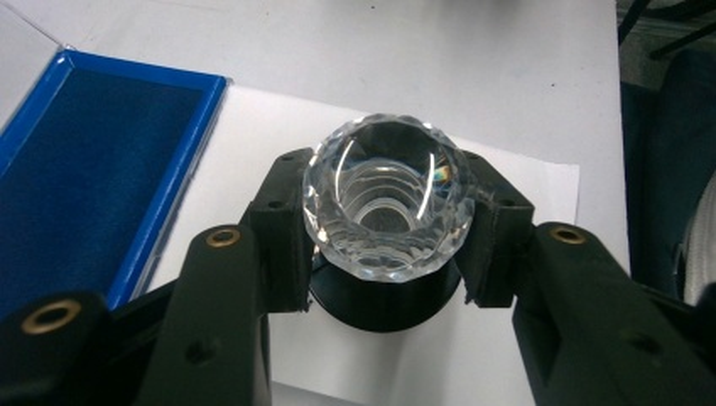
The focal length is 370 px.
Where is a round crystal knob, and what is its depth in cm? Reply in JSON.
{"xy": [368, 153], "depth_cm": 9.2}
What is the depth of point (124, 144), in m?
0.15
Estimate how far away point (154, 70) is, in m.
0.17
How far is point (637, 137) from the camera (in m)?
0.24
